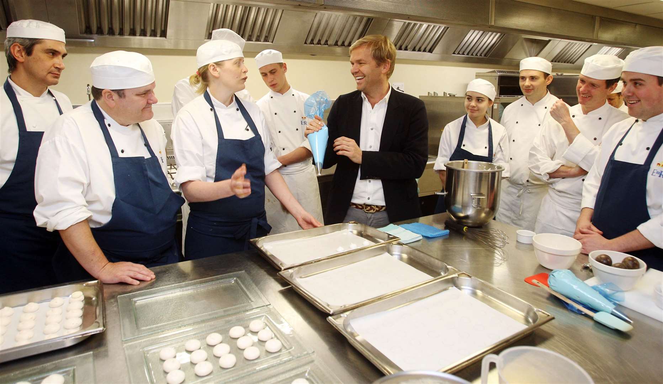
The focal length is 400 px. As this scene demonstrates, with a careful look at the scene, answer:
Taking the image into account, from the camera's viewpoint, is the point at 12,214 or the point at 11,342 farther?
the point at 12,214

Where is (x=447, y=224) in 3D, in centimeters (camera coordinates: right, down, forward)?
(63, 18, 214)

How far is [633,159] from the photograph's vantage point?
1851 millimetres

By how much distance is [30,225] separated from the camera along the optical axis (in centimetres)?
224

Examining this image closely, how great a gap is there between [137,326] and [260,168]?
1140 mm

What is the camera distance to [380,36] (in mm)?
2463

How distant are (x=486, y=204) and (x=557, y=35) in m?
4.97

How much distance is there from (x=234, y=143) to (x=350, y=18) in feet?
9.77

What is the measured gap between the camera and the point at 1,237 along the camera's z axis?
2.21m

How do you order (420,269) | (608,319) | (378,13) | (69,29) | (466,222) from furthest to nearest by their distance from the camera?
(378,13) > (69,29) > (466,222) > (420,269) > (608,319)

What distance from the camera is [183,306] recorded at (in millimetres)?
1287

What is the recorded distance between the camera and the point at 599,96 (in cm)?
275

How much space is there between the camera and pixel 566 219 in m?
2.66

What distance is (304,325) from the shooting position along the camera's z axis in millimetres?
1194

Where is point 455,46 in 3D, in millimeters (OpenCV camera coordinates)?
(1700, -2003, 5445)

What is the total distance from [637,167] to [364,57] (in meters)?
1.51

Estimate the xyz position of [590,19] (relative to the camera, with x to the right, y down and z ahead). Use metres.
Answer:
(3.88, -2.58, 5.92)

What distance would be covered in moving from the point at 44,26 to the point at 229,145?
144cm

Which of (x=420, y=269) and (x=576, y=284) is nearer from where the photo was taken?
(x=576, y=284)

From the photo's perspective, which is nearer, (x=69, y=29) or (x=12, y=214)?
(x=12, y=214)

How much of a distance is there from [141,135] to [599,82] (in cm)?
289

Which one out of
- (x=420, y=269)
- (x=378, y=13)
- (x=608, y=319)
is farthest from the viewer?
(x=378, y=13)

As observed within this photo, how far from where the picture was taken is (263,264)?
162cm
